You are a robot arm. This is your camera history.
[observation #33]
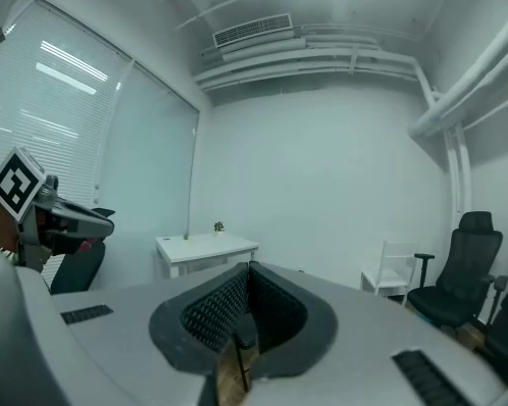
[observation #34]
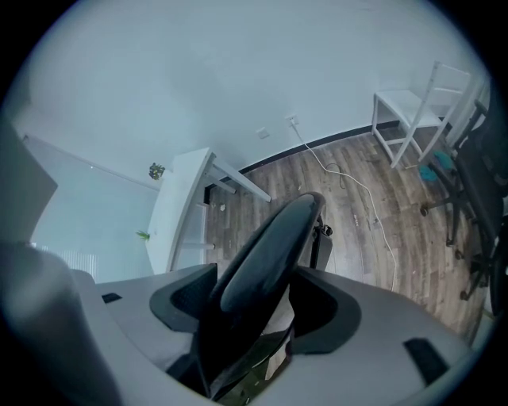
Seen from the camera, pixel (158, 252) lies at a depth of 0.57 m.
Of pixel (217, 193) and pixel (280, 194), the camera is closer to pixel (280, 194).
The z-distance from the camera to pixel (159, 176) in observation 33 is 1.46 m.
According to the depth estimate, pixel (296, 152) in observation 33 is 1.78 m from the camera.
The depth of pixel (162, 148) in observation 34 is 0.93 m.
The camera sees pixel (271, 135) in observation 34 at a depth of 0.92 m.
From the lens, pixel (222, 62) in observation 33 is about 1.67 m away.
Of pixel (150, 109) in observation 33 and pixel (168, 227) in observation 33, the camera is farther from pixel (168, 227) in observation 33.
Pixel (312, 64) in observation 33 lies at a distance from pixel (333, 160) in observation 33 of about 1.19 m.
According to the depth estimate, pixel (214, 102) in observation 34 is 0.62 m from the camera.
